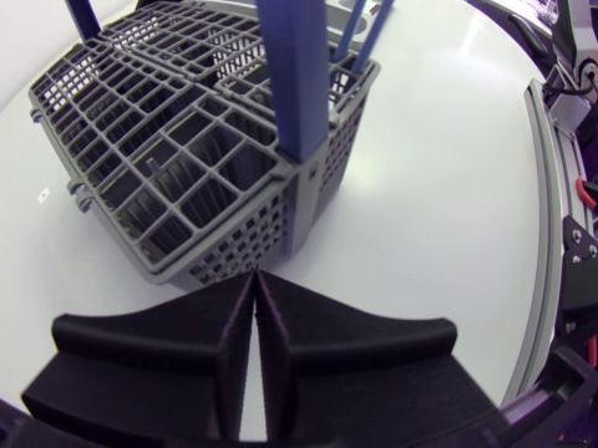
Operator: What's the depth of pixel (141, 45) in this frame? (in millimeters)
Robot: About 137 mm.
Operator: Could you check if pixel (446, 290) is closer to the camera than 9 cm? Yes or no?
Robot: No.
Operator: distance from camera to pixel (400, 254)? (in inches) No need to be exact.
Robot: About 8 in.
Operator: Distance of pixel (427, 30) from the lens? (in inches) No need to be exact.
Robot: About 15 in.
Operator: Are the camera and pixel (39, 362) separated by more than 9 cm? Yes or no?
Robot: Yes.
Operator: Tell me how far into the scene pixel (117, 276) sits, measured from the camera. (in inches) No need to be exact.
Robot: About 8 in.
